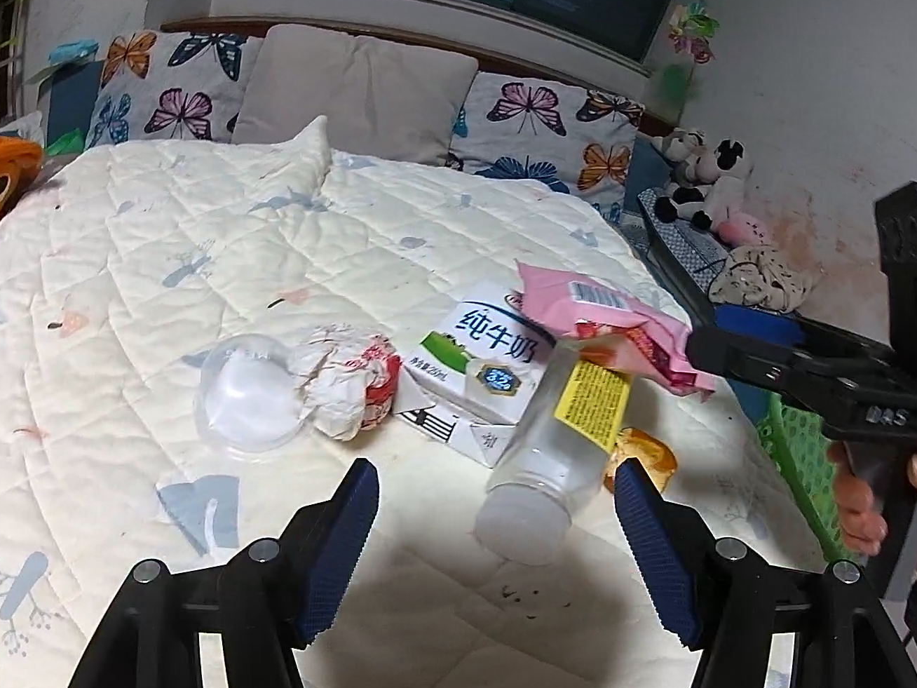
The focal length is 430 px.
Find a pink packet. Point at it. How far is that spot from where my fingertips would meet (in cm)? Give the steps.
Where the fingertips would meet: pixel (491, 467), depth ~ 13.1 cm
Pink packet: pixel (625, 335), depth ~ 20.5 cm
Forward = object depth - fingertip depth = 20.5 - 13.1 = 7.4 cm
Right of the fingertips ~ 6.5 cm
Down from the fingertips ~ -4.4 cm
Straight-line distance = sqrt(forward**2 + right**2 + down**2) = sqrt(7.4**2 + 6.5**2 + (-4.4)**2) = 10.8 cm
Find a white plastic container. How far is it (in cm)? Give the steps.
Position in the image: (550, 471)
Opposite edges: (512, 440), (601, 485)
Span in the image = sqrt((601 - 512)**2 + (485 - 440)**2) = 100 px
Actual span ~ 4.7 cm
Distance from the camera = focal length * actual span / span in the image = 430 * 4.7 / 100 = 20.2 cm
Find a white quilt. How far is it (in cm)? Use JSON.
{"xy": [460, 668], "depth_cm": 14.7}
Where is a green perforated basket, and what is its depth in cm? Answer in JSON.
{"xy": [796, 427], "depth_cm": 45.3}
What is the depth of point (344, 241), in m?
0.34
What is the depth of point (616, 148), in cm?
114.4
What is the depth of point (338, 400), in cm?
17.8
